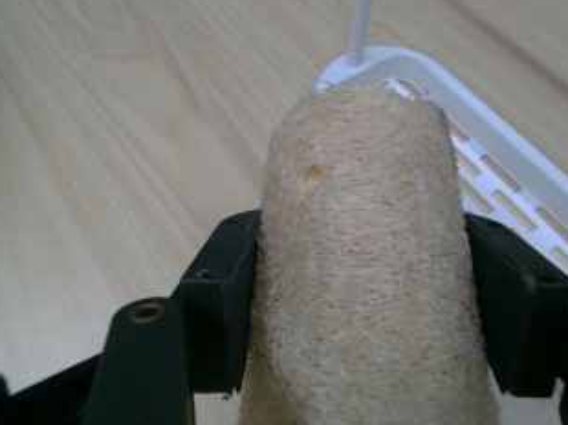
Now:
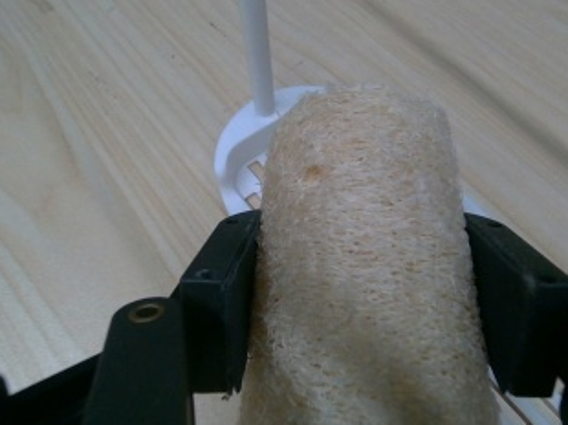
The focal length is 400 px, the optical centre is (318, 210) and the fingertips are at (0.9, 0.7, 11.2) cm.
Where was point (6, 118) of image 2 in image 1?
[139, 63]
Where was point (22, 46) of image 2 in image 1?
[149, 10]
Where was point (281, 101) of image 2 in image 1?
[367, 57]
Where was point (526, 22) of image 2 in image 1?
out of view
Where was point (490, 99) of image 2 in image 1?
[539, 70]
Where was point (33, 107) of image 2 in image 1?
[160, 56]
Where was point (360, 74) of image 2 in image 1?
[426, 44]
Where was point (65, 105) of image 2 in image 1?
[184, 55]
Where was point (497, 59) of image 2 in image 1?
[546, 38]
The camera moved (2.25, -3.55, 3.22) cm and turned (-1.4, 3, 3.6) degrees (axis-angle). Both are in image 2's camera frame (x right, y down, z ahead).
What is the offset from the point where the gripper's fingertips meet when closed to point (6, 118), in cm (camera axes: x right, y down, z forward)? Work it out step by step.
In image 1: (139, 63)
Lens distortion: small
Corrected for the turn = (139, 63) rotated by (1.4, -3, -3.6) degrees = (102, 60)
Parallax in x = 102 - 6 = 96 px
Pixels from centre = 102 - 318 = -216 px
Depth = (focal length * move right - pixels from centre * move ahead) / parallax = (400 * 2.25 - (-216) * 3.22) / 96 = (900 - (-695.52)) / 96 = 1595.52 / 96 = 16.6 cm
Right of the camera ~ -13.1 cm
Down from the camera ~ -3.9 cm
From the fingertips = (right, down, depth) - fingertips = (-13.1, -3.9, 16.6) - (0.9, 0.7, 11.2) = (-14.0, -4.6, 5.4) cm
Between the fingers? no
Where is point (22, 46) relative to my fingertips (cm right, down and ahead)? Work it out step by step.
In image 1: (149, 10)
Lens distortion: small
Corrected for the turn = (149, 10) rotated by (1.4, -3, -3.6) degrees = (108, 5)
Parallax in x = 108 - 22 = 86 px
Pixels from centre = 108 - 318 = -210 px
Depth = (focal length * move right - pixels from centre * move ahead) / parallax = (400 * 2.25 - (-210) * 3.22) / 86 = (900 - (-676.2)) / 86 = 1576.2 / 86 = 18.3 cm
Right of the camera ~ -13.7 cm
Down from the camera ~ -7.6 cm
From the fingertips = (right, down, depth) - fingertips = (-13.7, -7.6, 18.3) - (0.9, 0.7, 11.2) = (-14.6, -8.3, 7.1) cm
Between the fingers? no
